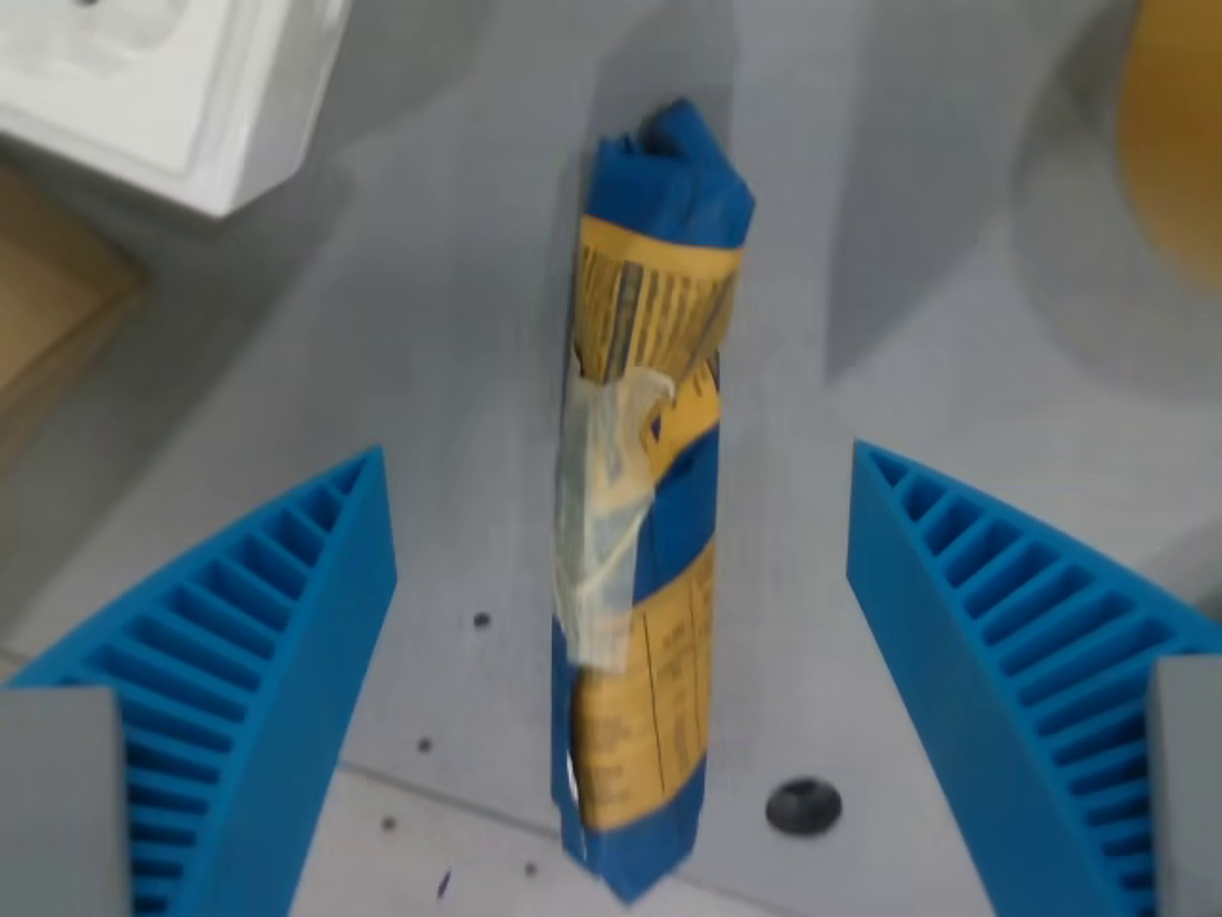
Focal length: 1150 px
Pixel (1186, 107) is 24mm above the work surface.
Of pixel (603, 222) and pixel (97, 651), pixel (603, 222) is lower.
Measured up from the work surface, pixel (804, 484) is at 0mm.
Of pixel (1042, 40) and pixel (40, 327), pixel (1042, 40) is lower.
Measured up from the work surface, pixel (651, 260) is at 35mm.
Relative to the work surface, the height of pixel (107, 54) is 42mm.
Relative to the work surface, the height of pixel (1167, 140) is 17mm.
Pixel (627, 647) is 36mm above the work surface.
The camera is 215mm above the work surface.
